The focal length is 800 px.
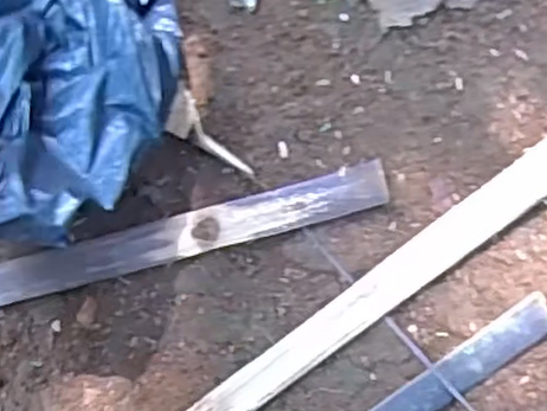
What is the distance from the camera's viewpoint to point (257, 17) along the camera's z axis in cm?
56.1

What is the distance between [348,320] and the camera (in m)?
0.523

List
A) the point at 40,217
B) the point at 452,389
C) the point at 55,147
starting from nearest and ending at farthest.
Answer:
the point at 40,217, the point at 55,147, the point at 452,389

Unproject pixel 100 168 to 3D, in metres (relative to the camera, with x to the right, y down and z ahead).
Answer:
(-0.099, -0.021, 0.453)

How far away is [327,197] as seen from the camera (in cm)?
53.3

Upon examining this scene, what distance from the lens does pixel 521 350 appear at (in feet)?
1.699

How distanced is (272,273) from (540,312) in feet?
0.564

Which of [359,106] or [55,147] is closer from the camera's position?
[55,147]

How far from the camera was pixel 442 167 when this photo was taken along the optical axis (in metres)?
0.547

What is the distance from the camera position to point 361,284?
0.527m

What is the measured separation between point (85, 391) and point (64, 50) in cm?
22.9

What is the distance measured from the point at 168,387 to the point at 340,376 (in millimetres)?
117

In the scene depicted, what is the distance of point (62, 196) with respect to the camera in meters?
0.416

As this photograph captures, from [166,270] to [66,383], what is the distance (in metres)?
0.107

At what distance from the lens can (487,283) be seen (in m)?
0.531

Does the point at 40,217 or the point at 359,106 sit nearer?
the point at 40,217

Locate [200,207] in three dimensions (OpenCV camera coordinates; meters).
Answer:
(-0.050, 0.002, 0.545)

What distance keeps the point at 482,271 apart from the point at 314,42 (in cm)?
18.8

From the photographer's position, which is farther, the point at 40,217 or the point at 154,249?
the point at 154,249

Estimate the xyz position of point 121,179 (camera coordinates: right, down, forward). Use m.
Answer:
(-0.086, -0.014, 0.451)

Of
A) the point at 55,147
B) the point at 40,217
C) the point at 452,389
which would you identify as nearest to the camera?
the point at 40,217

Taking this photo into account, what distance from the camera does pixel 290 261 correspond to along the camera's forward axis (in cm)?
54.5

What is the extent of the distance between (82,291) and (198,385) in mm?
104
